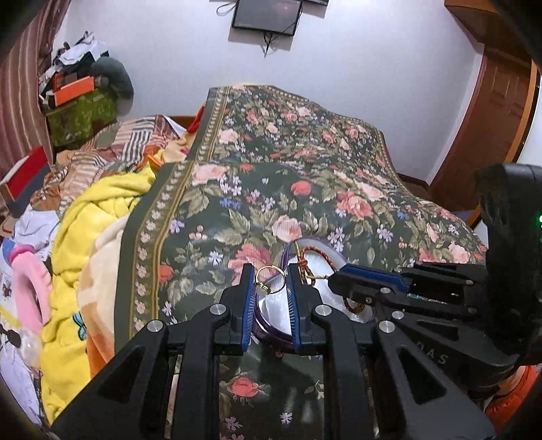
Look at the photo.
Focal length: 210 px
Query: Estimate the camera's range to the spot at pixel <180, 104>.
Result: Roughly 1229 mm
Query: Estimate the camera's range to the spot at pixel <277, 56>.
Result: Roughly 1073 mm
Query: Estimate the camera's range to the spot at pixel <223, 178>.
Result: Roughly 268 mm
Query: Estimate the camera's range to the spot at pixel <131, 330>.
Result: Roughly 144 mm
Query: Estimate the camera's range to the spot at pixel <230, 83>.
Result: Roughly 1186 mm
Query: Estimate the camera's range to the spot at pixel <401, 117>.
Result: Roughly 1399 mm
